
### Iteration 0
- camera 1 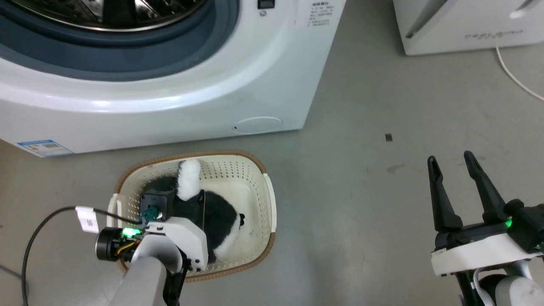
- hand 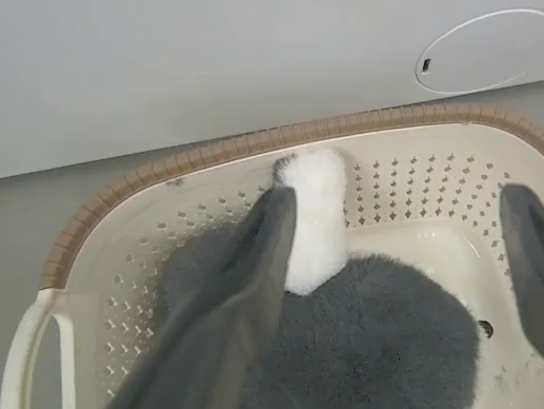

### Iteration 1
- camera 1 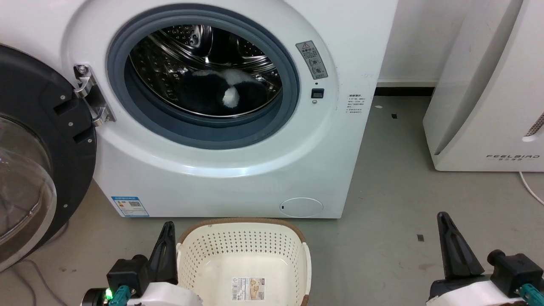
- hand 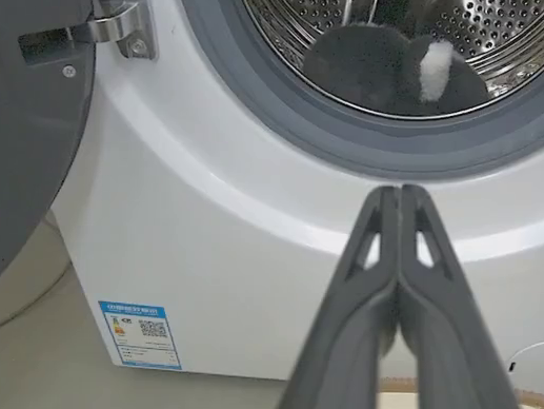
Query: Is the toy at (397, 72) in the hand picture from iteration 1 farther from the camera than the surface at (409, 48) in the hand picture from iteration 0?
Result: Yes.
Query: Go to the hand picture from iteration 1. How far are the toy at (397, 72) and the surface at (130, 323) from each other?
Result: 38.1 cm.
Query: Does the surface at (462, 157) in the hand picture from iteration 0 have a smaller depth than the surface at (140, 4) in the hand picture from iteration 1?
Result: Yes.
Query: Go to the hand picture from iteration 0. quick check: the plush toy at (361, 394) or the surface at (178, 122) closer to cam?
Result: The plush toy at (361, 394).
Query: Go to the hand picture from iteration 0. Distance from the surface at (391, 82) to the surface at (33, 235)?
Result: 31.9 cm.
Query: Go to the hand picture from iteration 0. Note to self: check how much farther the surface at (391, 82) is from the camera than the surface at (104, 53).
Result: 5.9 cm.
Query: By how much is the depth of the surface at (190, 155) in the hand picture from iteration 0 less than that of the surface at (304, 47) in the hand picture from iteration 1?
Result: 19.7 cm.
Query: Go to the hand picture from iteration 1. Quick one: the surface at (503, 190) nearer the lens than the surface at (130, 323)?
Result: Yes.
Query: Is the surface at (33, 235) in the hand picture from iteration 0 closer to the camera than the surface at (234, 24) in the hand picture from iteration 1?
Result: No.
